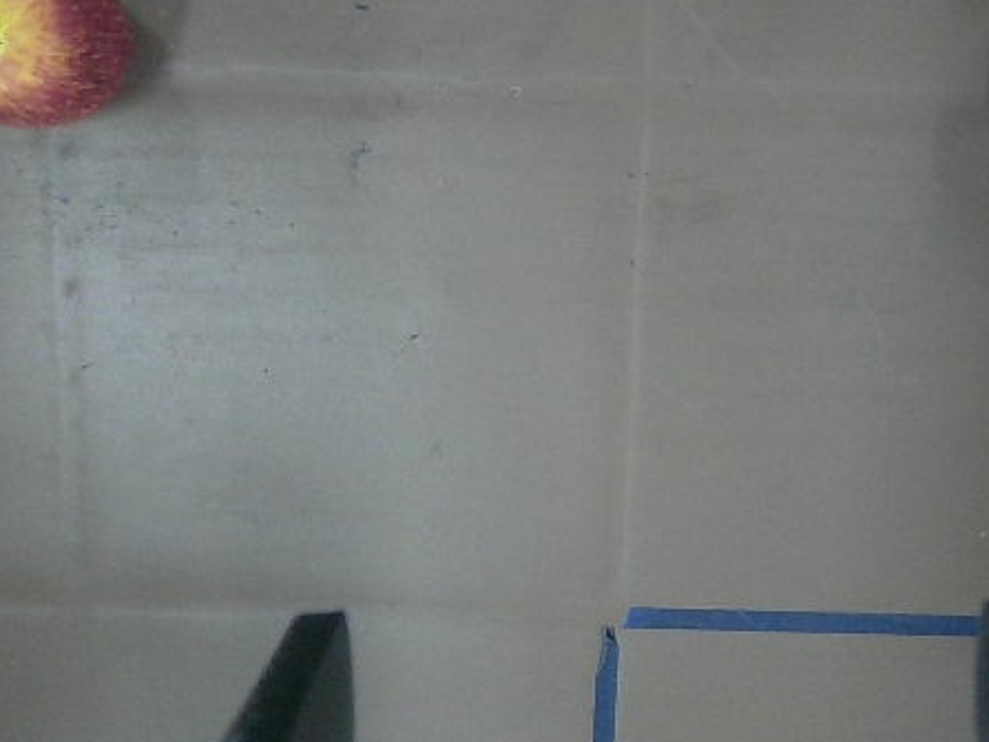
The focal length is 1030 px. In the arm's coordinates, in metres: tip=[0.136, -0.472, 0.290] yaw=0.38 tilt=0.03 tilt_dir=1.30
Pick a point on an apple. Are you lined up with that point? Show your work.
Apple: at (25, 34)
Spot straight below the gripper: (604, 343)
Offset right in the image ≈ -0.205 m
Offset up in the image ≈ 0.127 m
Image right, in the arm's axes = (cos(yaw), sin(yaw)) = (cos(0.38), sin(0.38)) = (0.929, 0.371)
Image up, in the arm's axes = (-sin(yaw), cos(yaw)) = (-0.371, 0.929)
Move = offset right × image right + offset up × image up = -0.205 × (0.929, 0.371) + 0.127 × (-0.371, 0.929) = (-0.238, 0.042) m
Target = tip + move = (0.136, -0.472) + (-0.238, 0.042) = (-0.102, -0.430) m
Length of the move = √((-0.238)² + 0.042²) = 0.242 m
Lined up (within 0.02 m)? 0.242 ≥ 0.02, so no
